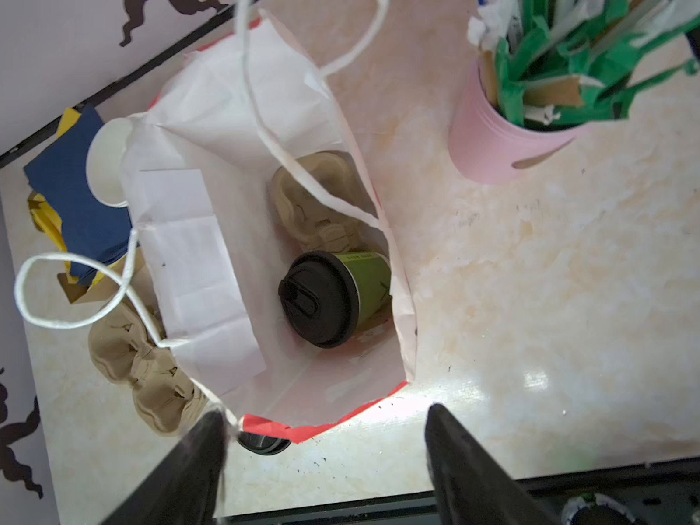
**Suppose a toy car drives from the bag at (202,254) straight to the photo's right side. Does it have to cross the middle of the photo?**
Yes.

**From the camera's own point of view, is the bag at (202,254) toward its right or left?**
Left.

